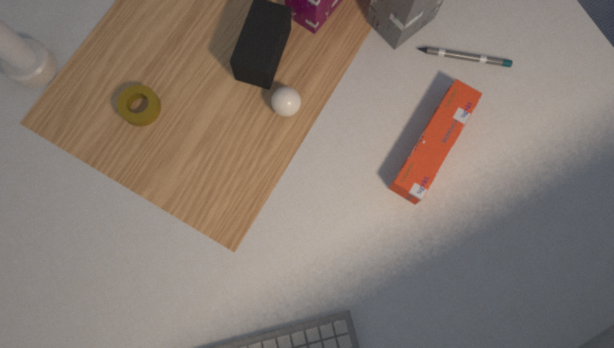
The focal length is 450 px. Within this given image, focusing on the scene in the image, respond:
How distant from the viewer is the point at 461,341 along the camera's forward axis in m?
0.609

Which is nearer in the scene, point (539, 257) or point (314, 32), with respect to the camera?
point (539, 257)

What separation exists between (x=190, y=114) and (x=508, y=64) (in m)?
0.492

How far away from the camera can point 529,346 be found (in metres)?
0.609

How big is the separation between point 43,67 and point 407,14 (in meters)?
0.526

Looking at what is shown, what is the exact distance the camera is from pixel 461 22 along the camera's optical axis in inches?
28.62

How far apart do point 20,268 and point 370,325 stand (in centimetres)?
48.4

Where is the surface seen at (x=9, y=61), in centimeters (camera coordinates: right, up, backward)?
(-41.5, 15.6, -63.2)

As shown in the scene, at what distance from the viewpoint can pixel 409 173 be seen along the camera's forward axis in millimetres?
622

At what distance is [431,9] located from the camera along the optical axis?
2.211 feet

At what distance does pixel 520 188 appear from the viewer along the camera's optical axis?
662 mm

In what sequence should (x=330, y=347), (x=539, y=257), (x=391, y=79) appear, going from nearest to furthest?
1. (x=330, y=347)
2. (x=539, y=257)
3. (x=391, y=79)

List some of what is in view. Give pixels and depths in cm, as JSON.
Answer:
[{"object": "box", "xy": [435, 142], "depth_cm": 63.3}, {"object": "ball", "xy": [286, 101], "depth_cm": 64.3}, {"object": "marker", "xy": [467, 56], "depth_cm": 70.1}]

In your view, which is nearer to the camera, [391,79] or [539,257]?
[539,257]

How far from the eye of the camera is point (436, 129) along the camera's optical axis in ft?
2.093

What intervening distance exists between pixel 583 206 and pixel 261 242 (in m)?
0.469

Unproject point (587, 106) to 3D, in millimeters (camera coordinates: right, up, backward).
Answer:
(430, 104, -695)

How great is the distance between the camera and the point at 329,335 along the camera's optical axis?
1.942 feet
